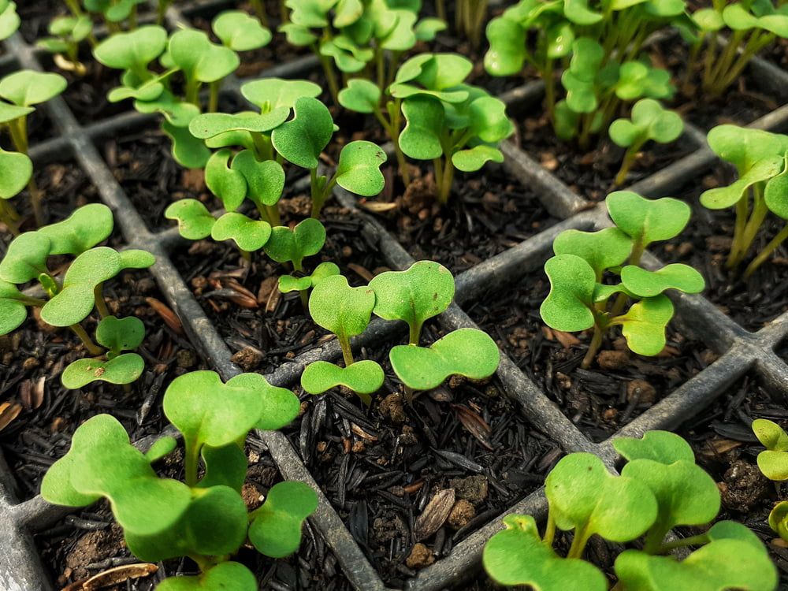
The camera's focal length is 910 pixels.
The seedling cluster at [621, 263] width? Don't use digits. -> Three centimetres.
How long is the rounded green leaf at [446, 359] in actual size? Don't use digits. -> Two centimetres.
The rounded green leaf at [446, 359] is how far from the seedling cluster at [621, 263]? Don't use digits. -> Six centimetres.
